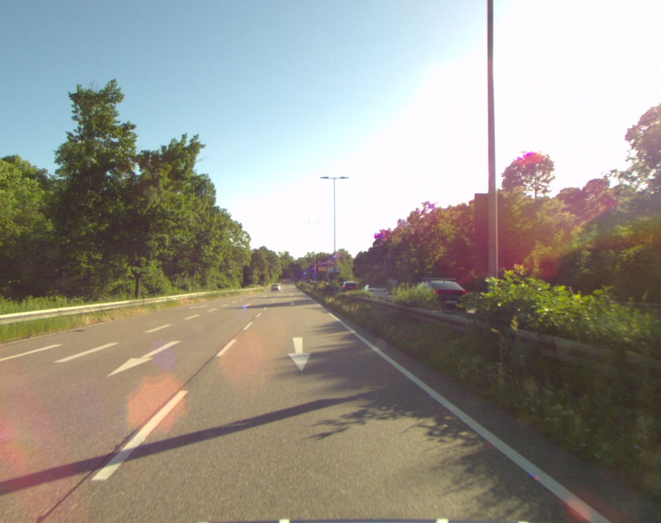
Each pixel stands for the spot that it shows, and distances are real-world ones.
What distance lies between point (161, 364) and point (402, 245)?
6293cm

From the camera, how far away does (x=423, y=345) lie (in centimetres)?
1000

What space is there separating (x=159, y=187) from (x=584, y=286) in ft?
81.3

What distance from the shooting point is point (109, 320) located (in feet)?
66.7

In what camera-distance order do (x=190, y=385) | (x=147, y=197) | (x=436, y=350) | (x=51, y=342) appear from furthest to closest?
1. (x=147, y=197)
2. (x=51, y=342)
3. (x=436, y=350)
4. (x=190, y=385)

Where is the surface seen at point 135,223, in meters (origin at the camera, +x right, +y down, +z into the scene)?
(-11.65, -2.23, 26.79)

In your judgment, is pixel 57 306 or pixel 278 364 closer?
pixel 278 364

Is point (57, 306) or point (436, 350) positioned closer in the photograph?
point (436, 350)

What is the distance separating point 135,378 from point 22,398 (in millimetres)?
1880

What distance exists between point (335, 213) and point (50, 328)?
26.7 m

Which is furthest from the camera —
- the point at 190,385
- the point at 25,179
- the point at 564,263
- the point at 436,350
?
the point at 25,179

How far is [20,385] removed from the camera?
7600 mm

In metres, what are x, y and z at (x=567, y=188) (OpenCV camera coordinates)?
(36.99, -11.29, 79.09)

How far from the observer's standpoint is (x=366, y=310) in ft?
62.1

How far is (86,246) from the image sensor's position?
30.3 metres

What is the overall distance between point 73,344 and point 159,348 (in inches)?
136

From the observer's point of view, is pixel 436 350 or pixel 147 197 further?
pixel 147 197

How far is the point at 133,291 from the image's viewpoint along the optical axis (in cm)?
3248

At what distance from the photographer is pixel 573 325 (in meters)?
6.17

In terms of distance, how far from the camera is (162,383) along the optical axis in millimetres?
7727

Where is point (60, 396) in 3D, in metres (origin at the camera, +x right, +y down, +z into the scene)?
(-4.26, 2.11, 6.83)

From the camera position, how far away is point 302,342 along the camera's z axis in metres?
12.6

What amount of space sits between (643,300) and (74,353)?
21.3 meters
